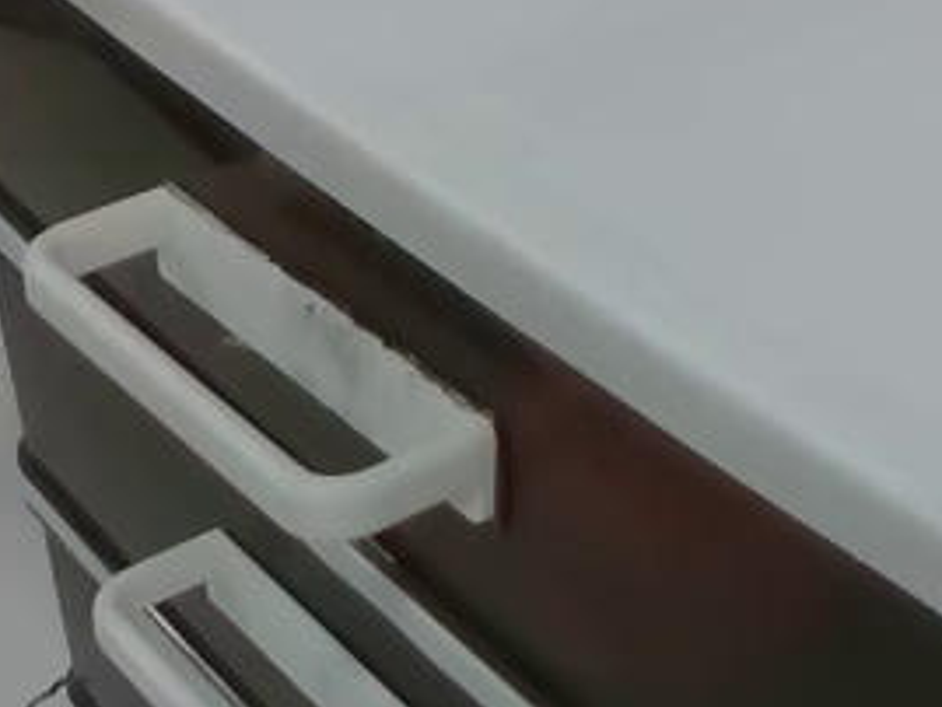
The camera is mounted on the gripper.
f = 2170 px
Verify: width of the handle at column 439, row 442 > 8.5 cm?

No.

